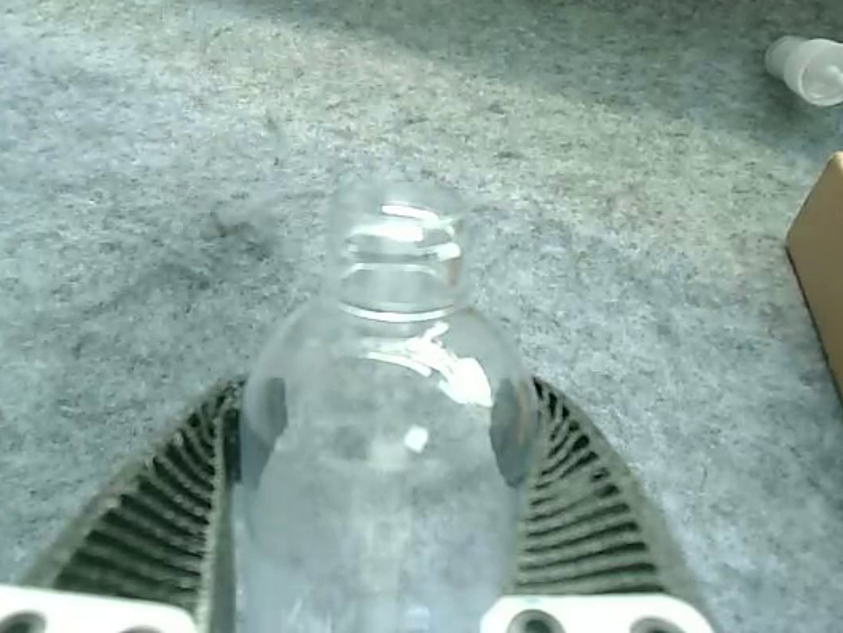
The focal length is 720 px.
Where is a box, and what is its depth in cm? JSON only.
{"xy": [832, 230], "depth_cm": 22.1}
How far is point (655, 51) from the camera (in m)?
0.319
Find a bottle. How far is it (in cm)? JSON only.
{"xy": [357, 525], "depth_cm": 10.7}
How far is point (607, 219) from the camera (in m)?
0.257
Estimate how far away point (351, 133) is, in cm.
28.4
